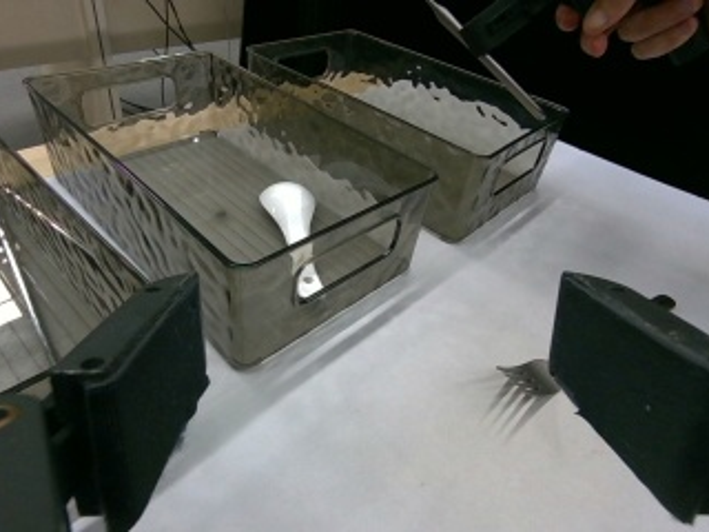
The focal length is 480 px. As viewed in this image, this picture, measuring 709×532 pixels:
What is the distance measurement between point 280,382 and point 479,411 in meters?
0.109

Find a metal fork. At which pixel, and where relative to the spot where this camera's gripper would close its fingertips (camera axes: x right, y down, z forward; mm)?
(523,384), offset (91, 61, 166)

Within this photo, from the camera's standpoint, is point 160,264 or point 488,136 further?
point 488,136

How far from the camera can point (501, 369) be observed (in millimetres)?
286

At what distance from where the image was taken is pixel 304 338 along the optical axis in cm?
28.3

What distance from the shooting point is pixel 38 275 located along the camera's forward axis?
0.288 metres

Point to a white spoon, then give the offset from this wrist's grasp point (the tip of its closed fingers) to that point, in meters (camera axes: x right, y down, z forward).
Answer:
(289, 222), offset (-0.053, -0.038, 0.230)

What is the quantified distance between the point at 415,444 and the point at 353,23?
40.38 inches

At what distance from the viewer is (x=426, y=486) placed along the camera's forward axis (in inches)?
8.84

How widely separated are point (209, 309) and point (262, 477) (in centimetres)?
8.8

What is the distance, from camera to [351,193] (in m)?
0.362

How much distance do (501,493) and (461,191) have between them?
0.202 m

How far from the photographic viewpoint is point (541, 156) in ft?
1.391

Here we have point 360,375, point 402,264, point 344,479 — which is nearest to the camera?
point 344,479

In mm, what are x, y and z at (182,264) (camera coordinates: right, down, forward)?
(-91, -1, 252)

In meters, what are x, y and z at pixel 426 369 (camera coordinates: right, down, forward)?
(0.041, 0.060, 0.279)

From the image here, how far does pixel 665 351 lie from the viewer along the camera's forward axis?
0.069 m

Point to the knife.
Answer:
[512,89]

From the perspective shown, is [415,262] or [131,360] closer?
[131,360]

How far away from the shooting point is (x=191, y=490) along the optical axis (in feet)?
0.681
